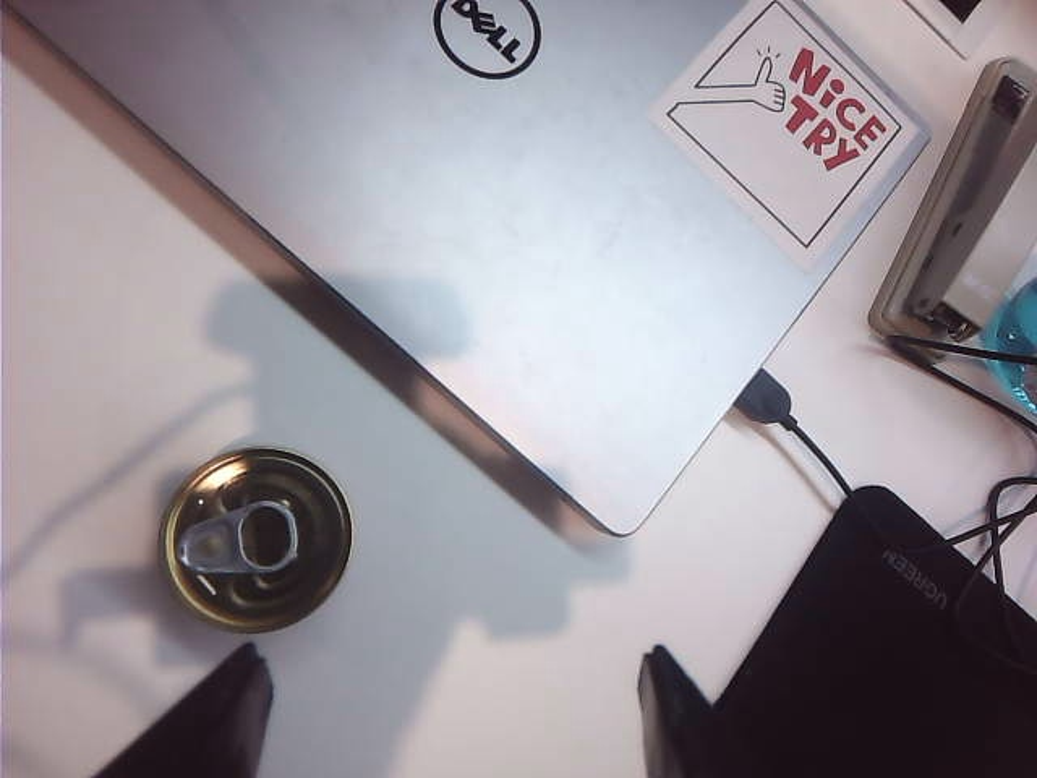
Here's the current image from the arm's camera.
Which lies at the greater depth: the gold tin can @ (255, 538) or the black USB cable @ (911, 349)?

The black USB cable

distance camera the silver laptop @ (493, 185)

Around 26.5 cm

